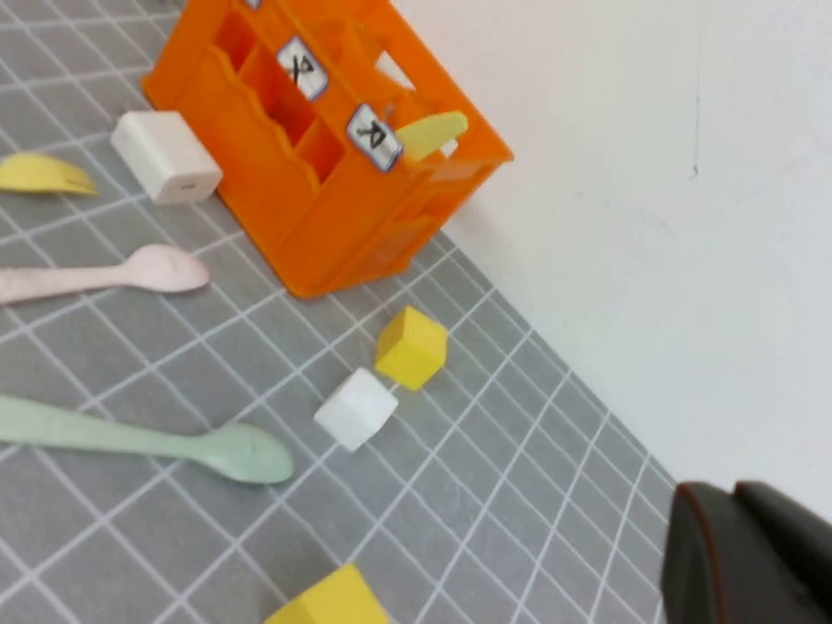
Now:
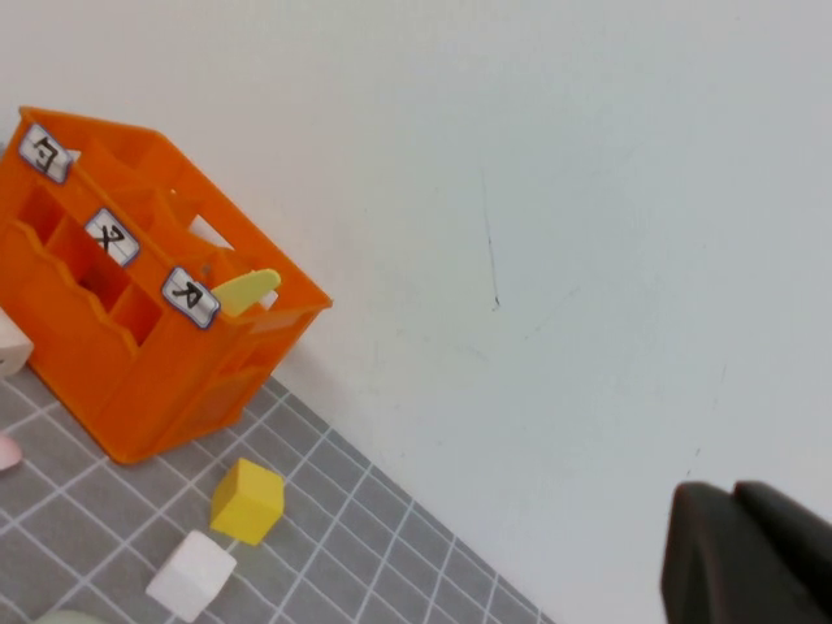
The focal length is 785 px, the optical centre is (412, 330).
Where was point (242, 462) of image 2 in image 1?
[408, 310]
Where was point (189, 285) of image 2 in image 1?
[373, 124]
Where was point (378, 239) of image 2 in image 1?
[569, 91]
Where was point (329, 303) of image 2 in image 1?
[511, 157]
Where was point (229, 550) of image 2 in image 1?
[391, 391]
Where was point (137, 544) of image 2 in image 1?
[308, 373]
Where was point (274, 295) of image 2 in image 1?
[455, 144]
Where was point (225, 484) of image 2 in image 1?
[390, 329]
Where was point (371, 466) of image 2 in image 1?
[531, 330]
